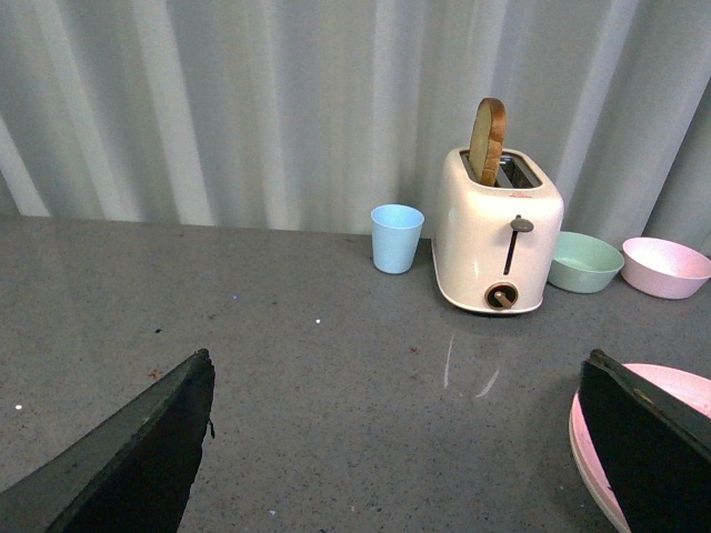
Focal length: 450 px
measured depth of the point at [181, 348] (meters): 0.513
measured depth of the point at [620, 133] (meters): 0.689
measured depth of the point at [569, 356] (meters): 0.529
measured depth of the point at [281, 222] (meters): 0.778
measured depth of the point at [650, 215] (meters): 0.763
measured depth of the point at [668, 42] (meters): 0.603
